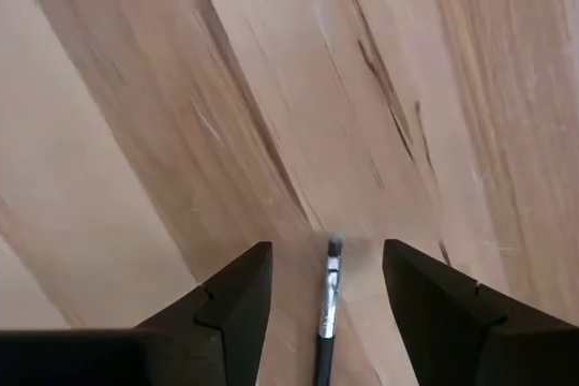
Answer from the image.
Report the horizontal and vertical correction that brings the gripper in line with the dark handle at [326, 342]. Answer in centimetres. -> left 0.2 / down 3.7
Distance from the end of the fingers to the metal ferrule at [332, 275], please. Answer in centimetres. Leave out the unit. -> 1.2
